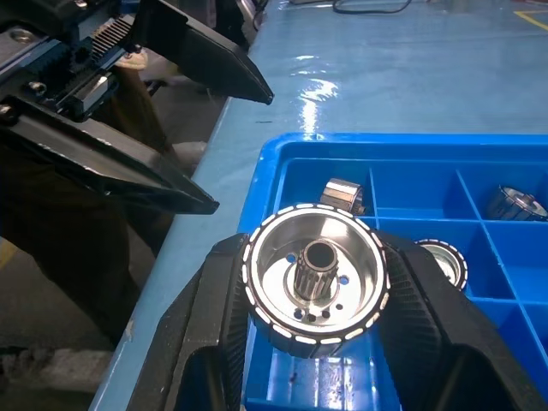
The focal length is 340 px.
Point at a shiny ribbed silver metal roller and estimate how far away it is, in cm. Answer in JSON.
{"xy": [314, 274], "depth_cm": 7.6}
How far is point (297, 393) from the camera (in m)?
0.17
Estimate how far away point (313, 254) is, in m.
0.08
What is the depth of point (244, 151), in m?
0.36
